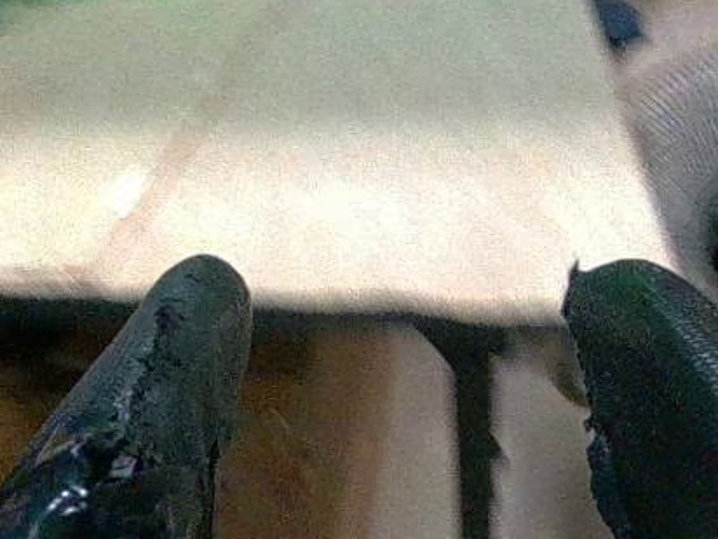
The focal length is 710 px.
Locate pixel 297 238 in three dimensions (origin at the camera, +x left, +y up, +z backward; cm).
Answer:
(2.6, 1.3, -30.0)

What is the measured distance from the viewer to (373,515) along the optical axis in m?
0.894

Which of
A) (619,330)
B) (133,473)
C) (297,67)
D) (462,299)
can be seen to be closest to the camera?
(133,473)

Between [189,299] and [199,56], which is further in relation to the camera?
[199,56]

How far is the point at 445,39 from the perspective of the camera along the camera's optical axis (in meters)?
0.439

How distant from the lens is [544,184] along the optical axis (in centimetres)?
30.7

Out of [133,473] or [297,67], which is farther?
[297,67]

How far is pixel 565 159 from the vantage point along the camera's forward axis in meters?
0.320

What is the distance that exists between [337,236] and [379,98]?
0.126 meters

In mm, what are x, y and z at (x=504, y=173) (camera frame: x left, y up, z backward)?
(-65, 43, -317)

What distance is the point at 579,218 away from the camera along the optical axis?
0.936ft

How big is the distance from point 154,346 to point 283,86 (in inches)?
14.33

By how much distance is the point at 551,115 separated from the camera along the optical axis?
1.156ft

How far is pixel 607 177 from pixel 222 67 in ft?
0.845

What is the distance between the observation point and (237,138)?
37.5 centimetres

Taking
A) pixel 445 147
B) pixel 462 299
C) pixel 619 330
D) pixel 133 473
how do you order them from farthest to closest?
1. pixel 445 147
2. pixel 462 299
3. pixel 619 330
4. pixel 133 473

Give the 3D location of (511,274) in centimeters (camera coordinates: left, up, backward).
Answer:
(-5.7, -0.2, -26.5)

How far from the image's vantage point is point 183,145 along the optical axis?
0.374 meters

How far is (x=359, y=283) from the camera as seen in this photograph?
0.893 feet

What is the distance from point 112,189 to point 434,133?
0.162 m

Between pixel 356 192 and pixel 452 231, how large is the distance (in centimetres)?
5.3

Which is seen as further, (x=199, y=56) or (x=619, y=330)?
(x=199, y=56)

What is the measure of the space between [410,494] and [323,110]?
671 millimetres
